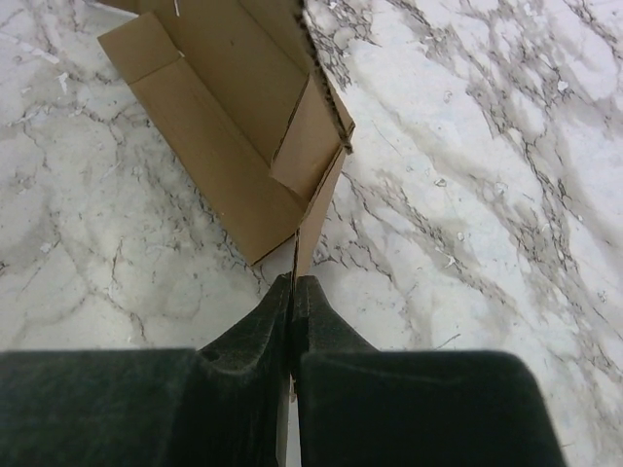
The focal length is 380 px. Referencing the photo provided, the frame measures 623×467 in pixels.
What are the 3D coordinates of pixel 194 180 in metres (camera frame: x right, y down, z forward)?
(-0.078, -0.036, 0.251)

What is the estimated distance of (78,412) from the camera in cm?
3.1

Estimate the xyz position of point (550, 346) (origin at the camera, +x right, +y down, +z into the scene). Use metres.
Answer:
(0.150, 0.071, 0.240)

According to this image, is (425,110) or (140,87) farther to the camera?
(425,110)

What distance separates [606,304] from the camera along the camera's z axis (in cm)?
25.3

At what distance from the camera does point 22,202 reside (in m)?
0.245

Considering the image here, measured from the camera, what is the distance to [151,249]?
0.792 feet

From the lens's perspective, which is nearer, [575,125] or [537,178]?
[537,178]

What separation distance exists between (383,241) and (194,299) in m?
0.126

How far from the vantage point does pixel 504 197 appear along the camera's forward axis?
275 millimetres

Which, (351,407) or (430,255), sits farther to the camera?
(430,255)

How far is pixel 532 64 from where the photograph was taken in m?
0.322

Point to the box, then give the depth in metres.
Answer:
(235,108), 0.249 metres

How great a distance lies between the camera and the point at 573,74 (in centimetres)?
32.2

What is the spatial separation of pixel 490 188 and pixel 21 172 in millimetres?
324

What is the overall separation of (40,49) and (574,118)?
1.382 feet

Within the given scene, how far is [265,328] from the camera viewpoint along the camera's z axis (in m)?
0.091

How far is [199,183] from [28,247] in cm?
11.2
